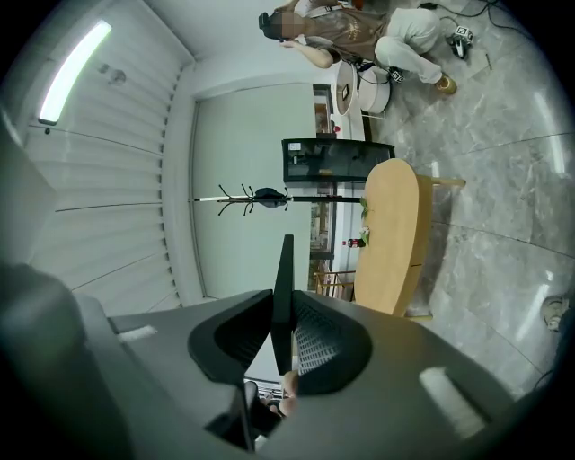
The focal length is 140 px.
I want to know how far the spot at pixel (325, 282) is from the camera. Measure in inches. I'd say 73.6 in.
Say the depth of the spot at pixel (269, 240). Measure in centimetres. That's 180.5 cm.
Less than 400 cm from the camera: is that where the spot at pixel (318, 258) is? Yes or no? yes
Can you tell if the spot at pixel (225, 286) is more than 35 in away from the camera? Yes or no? yes
